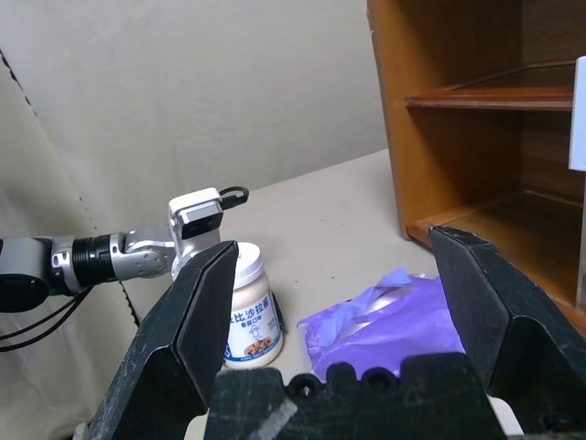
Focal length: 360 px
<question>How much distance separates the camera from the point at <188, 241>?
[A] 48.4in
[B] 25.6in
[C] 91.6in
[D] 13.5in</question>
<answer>[D] 13.5in</answer>
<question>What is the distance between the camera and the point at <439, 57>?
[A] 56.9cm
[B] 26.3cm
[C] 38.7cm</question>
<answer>[C] 38.7cm</answer>
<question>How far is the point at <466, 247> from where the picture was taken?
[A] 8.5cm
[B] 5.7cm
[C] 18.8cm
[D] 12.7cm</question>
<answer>[A] 8.5cm</answer>
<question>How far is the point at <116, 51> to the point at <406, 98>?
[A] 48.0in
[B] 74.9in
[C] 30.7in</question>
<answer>[C] 30.7in</answer>
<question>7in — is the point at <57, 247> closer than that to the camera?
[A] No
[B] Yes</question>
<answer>[A] No</answer>
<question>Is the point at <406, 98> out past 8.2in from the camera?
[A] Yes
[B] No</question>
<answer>[A] Yes</answer>
